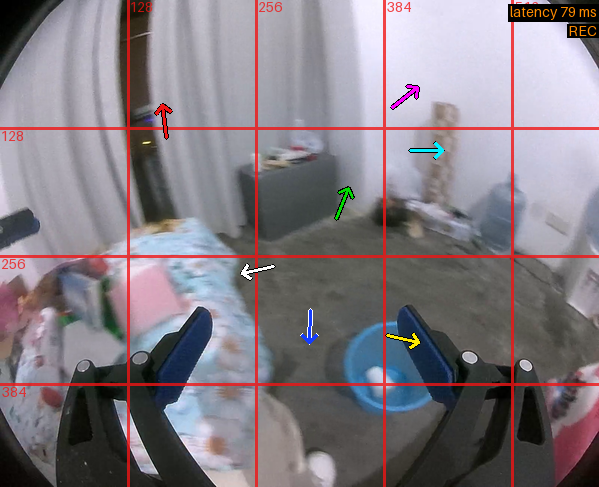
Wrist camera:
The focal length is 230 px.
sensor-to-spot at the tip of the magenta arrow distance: 1.160 m
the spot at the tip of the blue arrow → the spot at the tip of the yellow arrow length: 0.755 m
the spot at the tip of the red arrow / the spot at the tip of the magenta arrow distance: 1.593 m
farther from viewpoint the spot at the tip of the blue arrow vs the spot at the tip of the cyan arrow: the spot at the tip of the cyan arrow
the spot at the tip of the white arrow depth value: 1.138 m
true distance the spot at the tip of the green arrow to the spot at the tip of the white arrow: 0.910 m
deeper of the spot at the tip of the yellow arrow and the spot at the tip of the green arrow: the spot at the tip of the green arrow
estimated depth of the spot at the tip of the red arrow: 0.878 m
